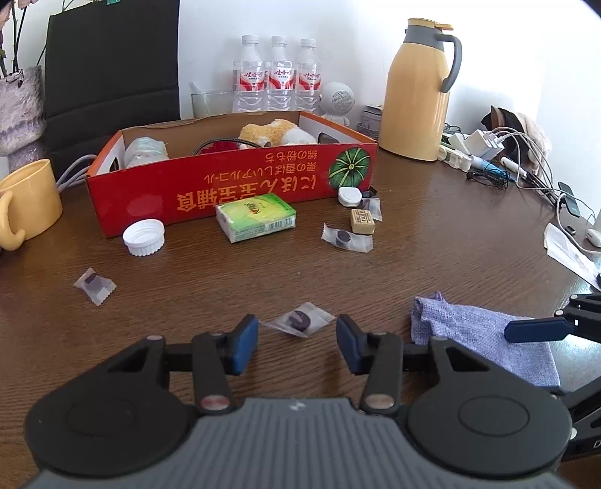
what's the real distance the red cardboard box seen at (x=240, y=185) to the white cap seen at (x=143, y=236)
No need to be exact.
about 11 cm
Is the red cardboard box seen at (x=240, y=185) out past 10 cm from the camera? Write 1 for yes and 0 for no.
1
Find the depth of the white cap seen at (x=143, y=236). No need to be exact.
about 23 cm
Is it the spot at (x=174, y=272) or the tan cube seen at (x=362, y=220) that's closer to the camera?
the spot at (x=174, y=272)
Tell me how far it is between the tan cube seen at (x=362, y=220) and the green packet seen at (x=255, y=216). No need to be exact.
about 11 cm
